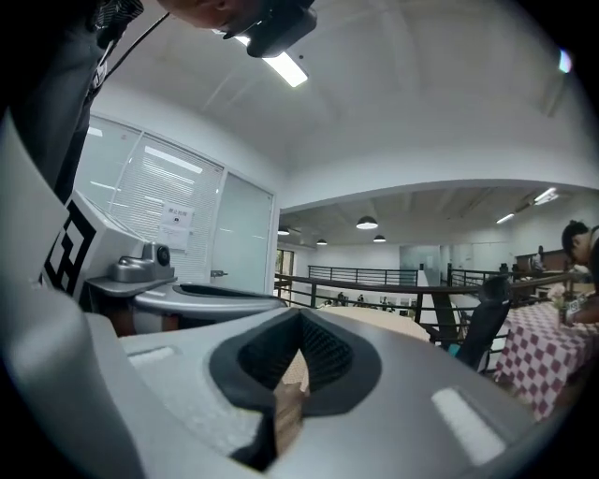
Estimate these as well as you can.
Measured from the camera, the farther of pixel 248,265 and pixel 367,182 is pixel 248,265.
Measured from the camera, the farther of pixel 373,133 and pixel 380,202 is pixel 380,202.
Measured from the camera, the farther of pixel 346,162 and pixel 406,189 is pixel 346,162.
From the viewpoint of this photo, pixel 263,291 is 2.31 m away.
